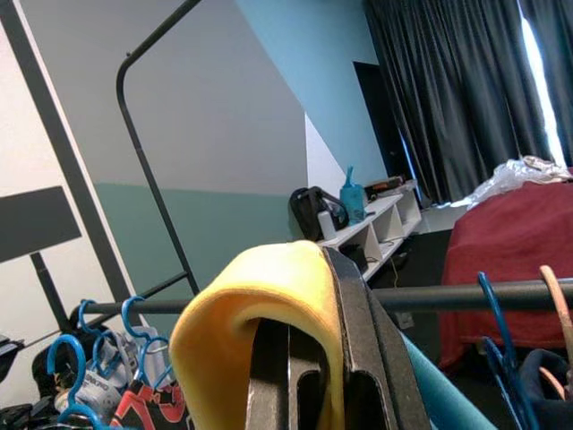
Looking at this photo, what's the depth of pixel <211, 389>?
approx. 3.0 in
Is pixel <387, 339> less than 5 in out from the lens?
yep
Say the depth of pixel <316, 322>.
approx. 2.6 in
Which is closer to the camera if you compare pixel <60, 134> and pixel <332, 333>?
pixel <332, 333>
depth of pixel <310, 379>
approx. 2.5 in
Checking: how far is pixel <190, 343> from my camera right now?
approx. 2.8 in
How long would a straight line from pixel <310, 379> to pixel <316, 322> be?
approx. 0.4 in
